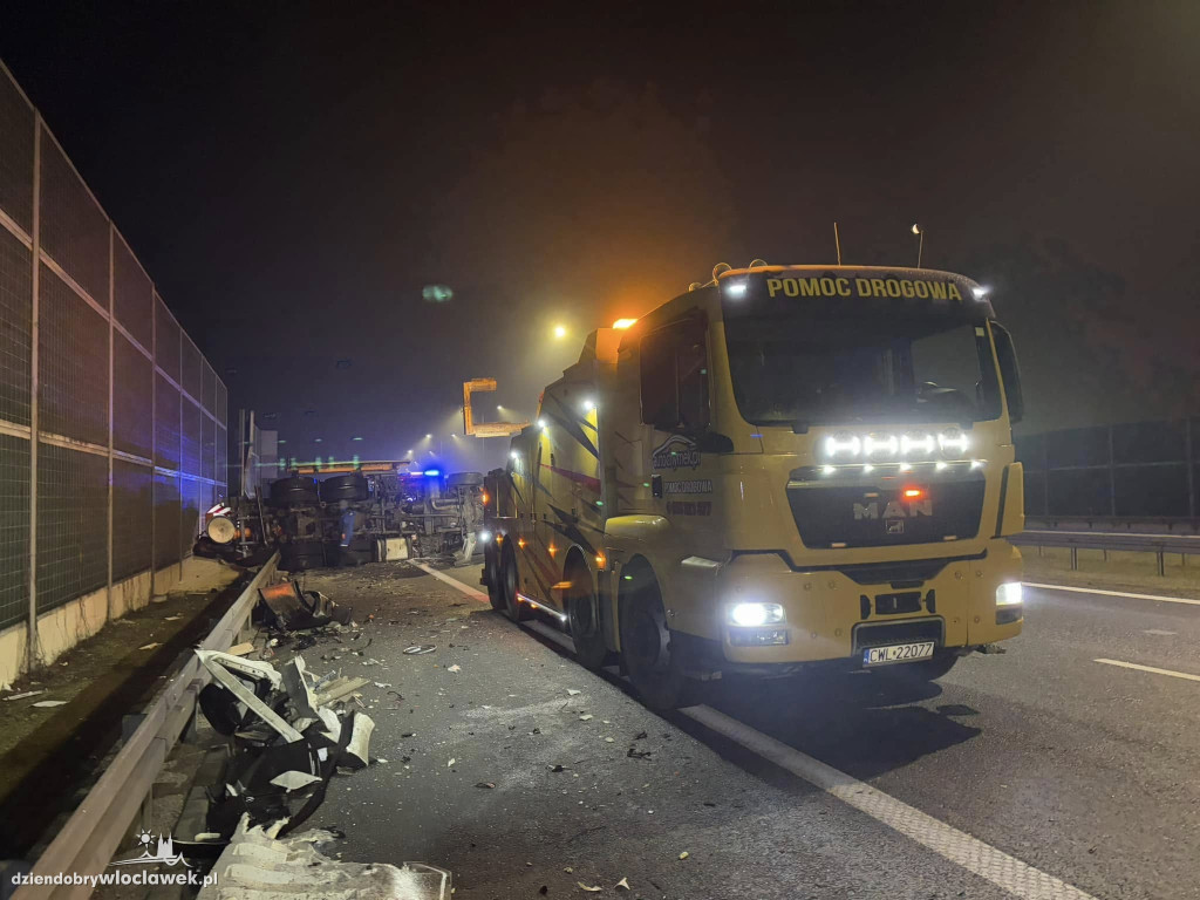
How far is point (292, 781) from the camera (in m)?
4.605
